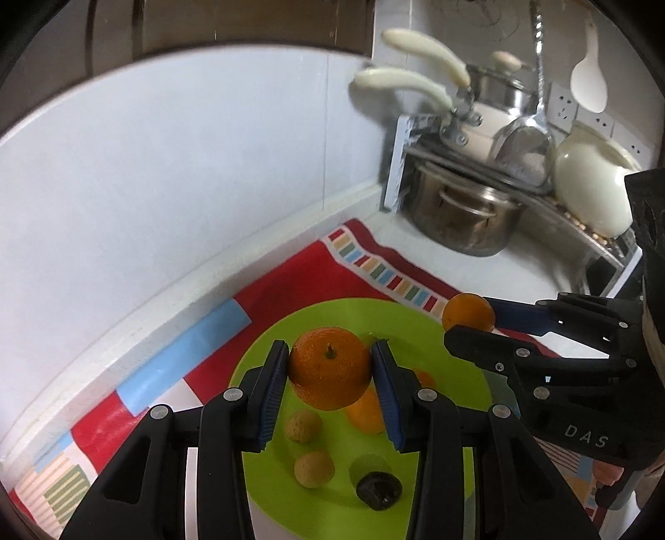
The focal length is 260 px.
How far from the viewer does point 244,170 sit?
0.667ft

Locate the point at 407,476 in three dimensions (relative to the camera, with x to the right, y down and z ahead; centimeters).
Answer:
(5.9, 14.8, 14.6)

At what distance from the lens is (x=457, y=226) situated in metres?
0.319

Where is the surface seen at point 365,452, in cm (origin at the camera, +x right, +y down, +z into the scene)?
(2.7, 13.0, 16.2)

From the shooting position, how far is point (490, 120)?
229 mm

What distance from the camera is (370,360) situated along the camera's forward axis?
0.109 meters

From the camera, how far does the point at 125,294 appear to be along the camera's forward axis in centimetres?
16.2

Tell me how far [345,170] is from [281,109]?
0.454 feet

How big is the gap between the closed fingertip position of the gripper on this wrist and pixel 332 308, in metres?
0.113

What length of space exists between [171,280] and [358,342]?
0.587 ft

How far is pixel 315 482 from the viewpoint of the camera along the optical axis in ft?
0.432

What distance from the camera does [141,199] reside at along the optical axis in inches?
5.54

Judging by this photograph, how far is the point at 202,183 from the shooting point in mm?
178

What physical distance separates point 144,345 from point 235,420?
0.178 m

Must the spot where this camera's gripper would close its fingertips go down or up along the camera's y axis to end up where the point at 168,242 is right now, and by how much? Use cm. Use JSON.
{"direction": "up", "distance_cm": 6.7}

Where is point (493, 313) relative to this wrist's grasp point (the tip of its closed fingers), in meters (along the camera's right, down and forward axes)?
(0.102, -0.015, 0.004)

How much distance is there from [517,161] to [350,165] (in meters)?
0.228

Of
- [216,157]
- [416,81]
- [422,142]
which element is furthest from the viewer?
[422,142]

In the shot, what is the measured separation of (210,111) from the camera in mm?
145

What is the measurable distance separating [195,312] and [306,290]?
0.118 meters

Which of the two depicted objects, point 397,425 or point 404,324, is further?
point 404,324

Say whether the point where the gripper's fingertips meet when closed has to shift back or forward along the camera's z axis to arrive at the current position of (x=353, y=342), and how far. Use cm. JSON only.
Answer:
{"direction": "back", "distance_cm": 2.1}

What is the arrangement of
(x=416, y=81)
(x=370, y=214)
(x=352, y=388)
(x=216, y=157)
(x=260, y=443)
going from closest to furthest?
(x=260, y=443)
(x=352, y=388)
(x=216, y=157)
(x=416, y=81)
(x=370, y=214)

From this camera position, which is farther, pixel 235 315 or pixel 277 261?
pixel 277 261

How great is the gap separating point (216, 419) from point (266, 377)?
0.088 ft

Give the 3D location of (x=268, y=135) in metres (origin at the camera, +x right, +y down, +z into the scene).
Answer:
(-0.056, -0.133, 0.199)
